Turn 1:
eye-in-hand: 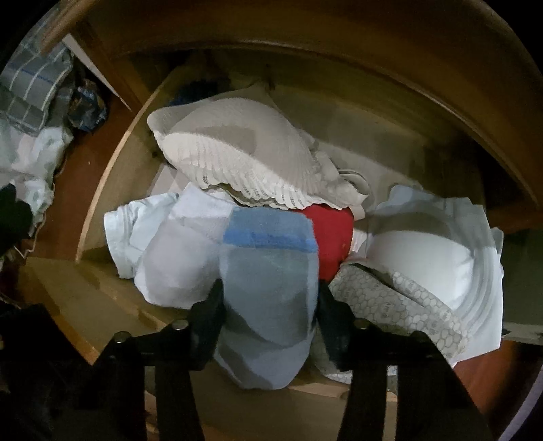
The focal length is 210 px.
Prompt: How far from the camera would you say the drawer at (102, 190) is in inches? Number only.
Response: 5.7

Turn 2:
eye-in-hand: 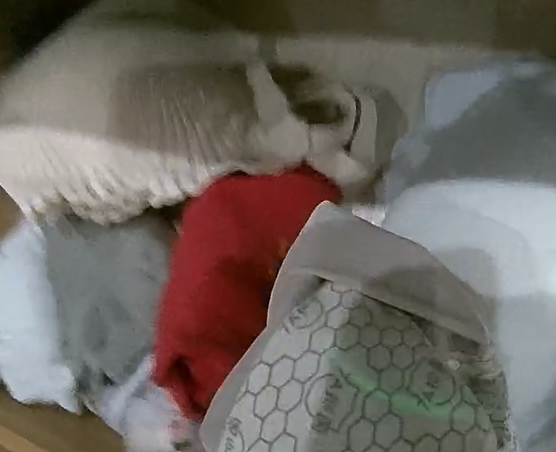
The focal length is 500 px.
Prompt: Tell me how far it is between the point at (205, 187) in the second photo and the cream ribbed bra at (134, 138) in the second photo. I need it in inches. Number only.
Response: 1.5

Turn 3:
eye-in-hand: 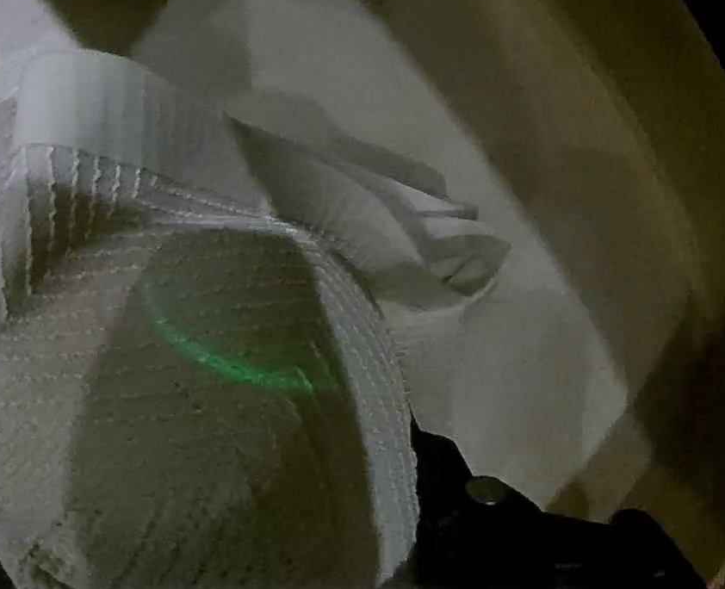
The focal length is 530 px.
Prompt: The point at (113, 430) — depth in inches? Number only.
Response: 2.5

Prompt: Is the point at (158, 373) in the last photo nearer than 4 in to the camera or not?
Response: Yes.

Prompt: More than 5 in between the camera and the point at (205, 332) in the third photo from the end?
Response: No.

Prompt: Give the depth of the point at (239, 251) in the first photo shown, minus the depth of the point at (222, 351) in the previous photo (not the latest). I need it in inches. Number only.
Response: -3.2

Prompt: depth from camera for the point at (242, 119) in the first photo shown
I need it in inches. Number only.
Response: 5.7

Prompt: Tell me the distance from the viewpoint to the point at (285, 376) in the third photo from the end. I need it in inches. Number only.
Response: 3.9

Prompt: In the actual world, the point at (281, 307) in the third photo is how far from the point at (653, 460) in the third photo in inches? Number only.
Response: 7.6

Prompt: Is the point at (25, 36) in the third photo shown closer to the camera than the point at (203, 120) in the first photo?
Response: Yes.

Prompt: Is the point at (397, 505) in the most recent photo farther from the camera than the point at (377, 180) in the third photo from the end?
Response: No.

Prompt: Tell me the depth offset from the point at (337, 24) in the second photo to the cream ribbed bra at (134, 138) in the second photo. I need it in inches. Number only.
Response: -1.7

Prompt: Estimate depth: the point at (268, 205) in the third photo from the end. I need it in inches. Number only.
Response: 6.1

